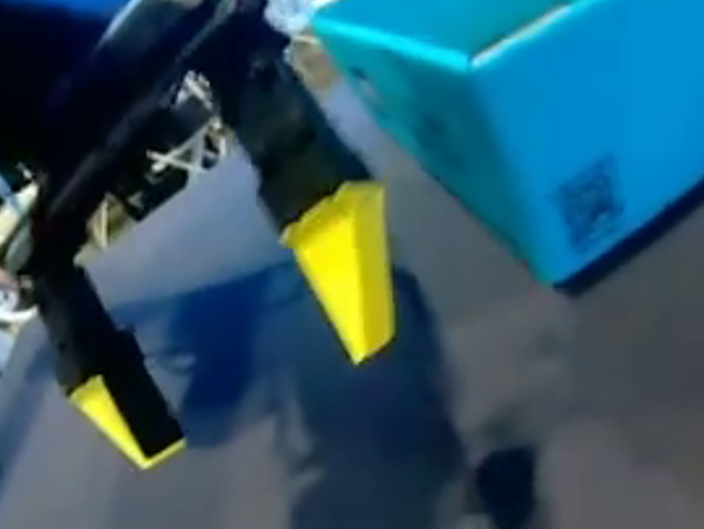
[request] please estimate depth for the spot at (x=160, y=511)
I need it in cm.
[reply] Roughly 33.2 cm
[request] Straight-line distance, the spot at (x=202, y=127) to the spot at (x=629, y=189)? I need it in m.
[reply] Roughly 2.689 m
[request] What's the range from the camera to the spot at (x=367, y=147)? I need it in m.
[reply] Roughly 0.576 m
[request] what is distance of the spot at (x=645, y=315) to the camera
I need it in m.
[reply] Roughly 0.266 m
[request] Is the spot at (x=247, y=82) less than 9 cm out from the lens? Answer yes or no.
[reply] No
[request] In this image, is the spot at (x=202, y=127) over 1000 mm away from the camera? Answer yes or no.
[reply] Yes
